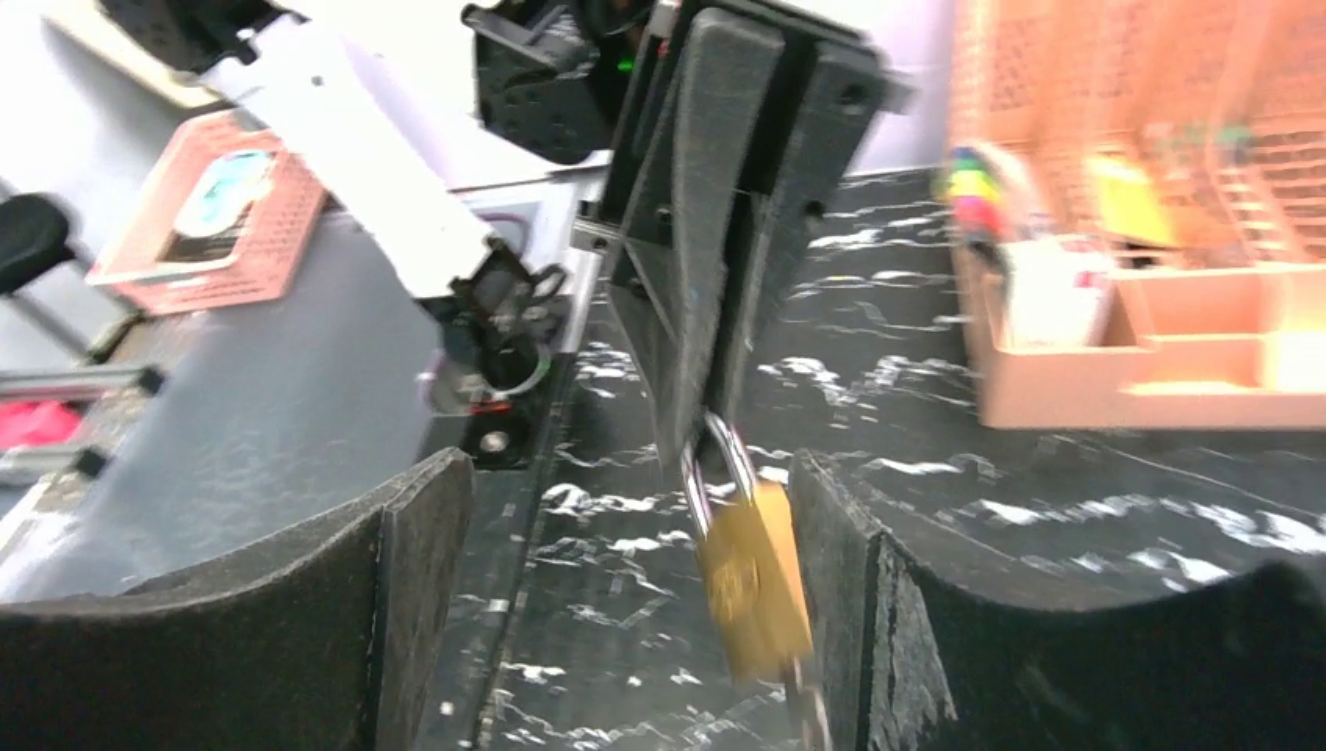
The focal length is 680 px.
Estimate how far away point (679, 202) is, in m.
0.186
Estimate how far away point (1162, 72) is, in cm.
56.4
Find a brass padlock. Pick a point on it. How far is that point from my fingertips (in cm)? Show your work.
Where the fingertips would meet: pixel (628, 463), depth ≈ 14.9 cm
Brass padlock: pixel (748, 546), depth ≈ 16.3 cm
Forward = object depth - fingertip depth = 16.3 - 14.9 = 1.4 cm
Right of the fingertips ≈ 2.8 cm
Down from the fingertips ≈ 2.2 cm
Straight-line distance = √(forward² + right² + down²) = √(1.4² + 2.8² + 2.2²) = 3.8 cm
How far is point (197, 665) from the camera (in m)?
0.061
